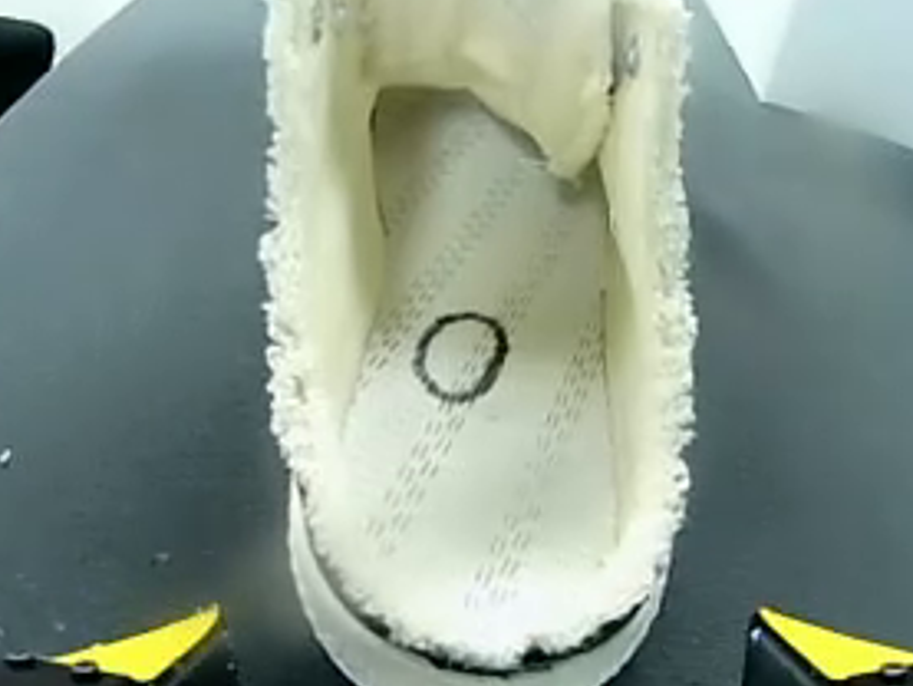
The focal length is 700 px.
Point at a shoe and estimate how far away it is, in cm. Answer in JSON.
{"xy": [479, 314], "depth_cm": 18.6}
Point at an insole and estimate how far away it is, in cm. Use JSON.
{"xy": [479, 469], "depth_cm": 15.2}
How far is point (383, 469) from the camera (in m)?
0.15
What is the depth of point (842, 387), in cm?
20.1
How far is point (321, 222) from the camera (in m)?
0.13
